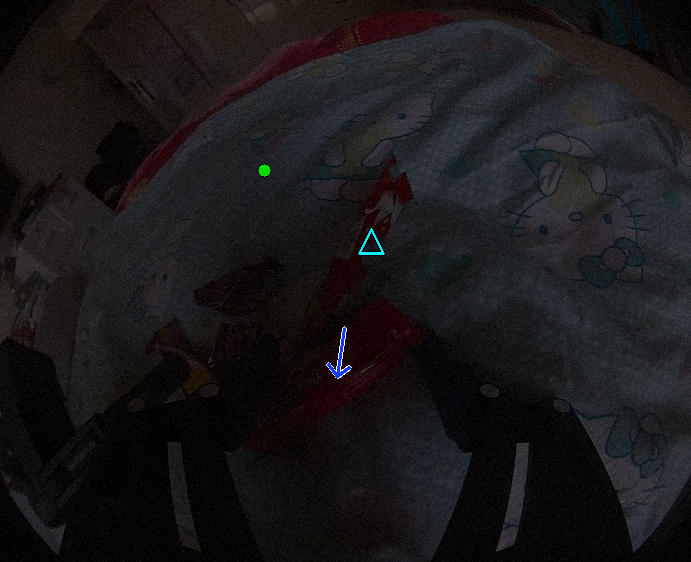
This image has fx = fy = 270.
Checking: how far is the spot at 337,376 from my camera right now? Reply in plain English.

Around 3.7 inches.

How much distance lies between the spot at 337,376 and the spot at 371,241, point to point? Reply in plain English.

I get 2.7 inches.

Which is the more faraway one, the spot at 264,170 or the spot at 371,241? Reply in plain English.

The more distant is the spot at 264,170.

